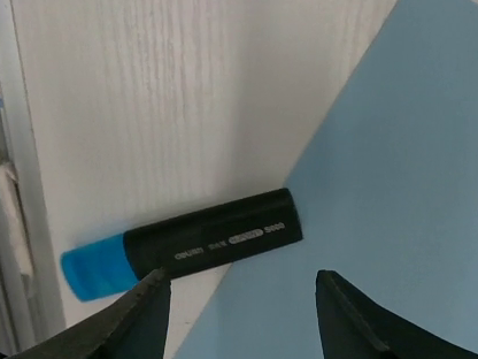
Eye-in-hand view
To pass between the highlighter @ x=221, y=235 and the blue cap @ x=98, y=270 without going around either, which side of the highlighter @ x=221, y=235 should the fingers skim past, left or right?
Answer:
Left.
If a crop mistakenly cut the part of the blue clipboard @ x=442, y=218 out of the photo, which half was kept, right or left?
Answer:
Left.
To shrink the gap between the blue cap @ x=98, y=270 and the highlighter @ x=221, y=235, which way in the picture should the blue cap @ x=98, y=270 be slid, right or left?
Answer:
Right.
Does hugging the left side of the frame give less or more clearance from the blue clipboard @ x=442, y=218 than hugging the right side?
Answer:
More.
